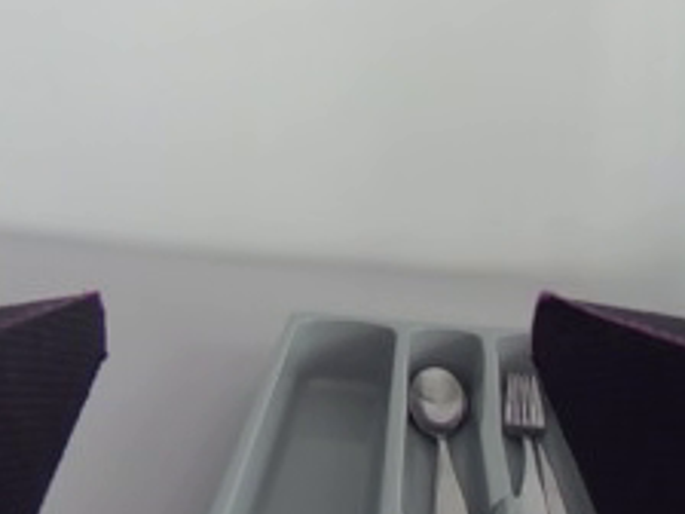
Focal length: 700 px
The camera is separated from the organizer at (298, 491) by 42.2 cm.
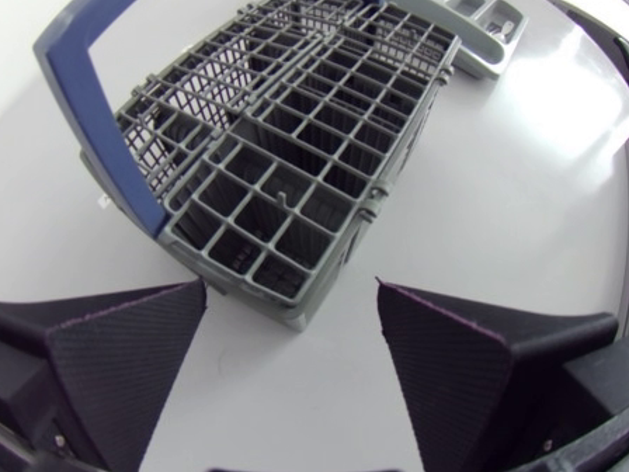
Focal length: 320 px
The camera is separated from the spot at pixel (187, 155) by 13.0 cm.
